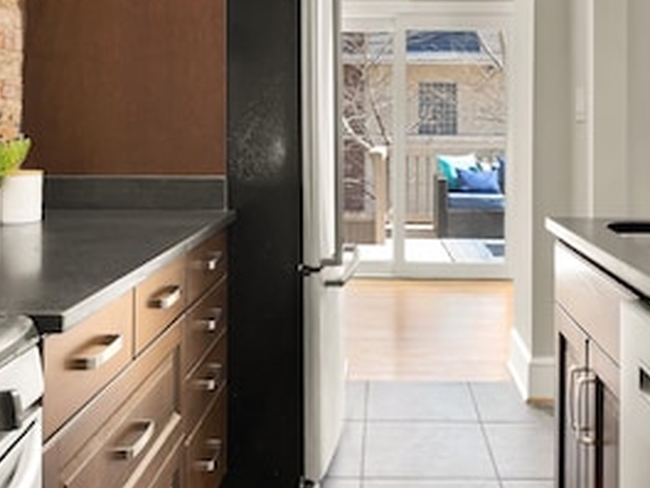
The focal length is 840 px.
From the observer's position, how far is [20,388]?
112 cm

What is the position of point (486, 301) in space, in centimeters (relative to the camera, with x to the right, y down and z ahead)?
(106, 36, 550)

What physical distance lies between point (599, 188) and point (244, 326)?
58.6 inches

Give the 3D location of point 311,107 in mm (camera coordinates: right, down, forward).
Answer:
(-39, -417, 2500)

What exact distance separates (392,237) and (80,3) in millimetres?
4100

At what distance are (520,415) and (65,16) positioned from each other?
88.3 inches

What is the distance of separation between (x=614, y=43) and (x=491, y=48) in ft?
10.5

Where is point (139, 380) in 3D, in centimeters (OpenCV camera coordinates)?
(-36, 26, 168)

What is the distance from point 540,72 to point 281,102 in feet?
4.79

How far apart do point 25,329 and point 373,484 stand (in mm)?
1830

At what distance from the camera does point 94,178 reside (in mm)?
2645

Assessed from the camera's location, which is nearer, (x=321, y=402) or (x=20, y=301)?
(x=20, y=301)

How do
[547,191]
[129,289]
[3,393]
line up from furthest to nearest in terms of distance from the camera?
[547,191]
[129,289]
[3,393]

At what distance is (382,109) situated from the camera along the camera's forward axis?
6.34 metres

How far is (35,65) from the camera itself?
261cm

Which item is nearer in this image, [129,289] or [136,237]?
[129,289]

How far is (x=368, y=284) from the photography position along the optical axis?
20.2ft

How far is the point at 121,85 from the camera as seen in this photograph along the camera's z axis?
102 inches

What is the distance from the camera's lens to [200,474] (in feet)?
7.48

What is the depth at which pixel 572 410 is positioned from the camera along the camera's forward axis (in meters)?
1.88

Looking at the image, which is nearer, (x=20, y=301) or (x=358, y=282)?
(x=20, y=301)

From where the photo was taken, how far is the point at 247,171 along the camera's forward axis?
2.58 m

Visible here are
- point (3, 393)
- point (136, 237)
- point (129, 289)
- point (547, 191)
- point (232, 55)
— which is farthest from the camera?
point (547, 191)
